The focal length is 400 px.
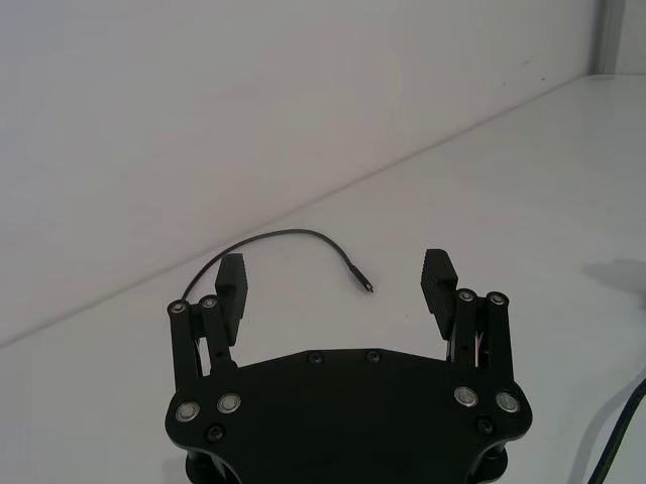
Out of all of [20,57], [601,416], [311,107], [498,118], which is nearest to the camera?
[601,416]

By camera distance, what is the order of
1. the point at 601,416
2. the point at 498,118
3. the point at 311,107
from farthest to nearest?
1. the point at 498,118
2. the point at 311,107
3. the point at 601,416

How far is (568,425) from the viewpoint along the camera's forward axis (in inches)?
10.25

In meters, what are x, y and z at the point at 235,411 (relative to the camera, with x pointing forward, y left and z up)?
(0.100, 0.022, -0.043)

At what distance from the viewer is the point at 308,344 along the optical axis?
37.8cm

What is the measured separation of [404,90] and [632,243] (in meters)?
0.37

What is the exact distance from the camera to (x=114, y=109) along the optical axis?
1.366 feet

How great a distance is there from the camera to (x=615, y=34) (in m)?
0.80

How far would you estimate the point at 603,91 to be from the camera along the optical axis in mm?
769

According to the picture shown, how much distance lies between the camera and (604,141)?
1.915 feet

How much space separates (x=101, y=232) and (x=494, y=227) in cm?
44.9

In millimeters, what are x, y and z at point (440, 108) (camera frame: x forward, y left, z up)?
(666, -200, 228)

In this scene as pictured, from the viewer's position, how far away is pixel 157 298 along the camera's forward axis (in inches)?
19.44

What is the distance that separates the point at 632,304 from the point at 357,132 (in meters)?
0.40

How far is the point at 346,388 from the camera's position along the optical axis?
106 mm

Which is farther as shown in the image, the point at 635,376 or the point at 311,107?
the point at 311,107

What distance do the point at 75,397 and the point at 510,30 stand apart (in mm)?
837

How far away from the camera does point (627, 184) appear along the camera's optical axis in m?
0.47

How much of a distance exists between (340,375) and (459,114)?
2.255 feet

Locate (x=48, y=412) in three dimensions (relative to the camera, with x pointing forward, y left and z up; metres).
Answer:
(0.382, 0.265, -0.165)

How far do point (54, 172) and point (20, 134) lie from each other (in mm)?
44

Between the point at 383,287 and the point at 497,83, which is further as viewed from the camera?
the point at 497,83
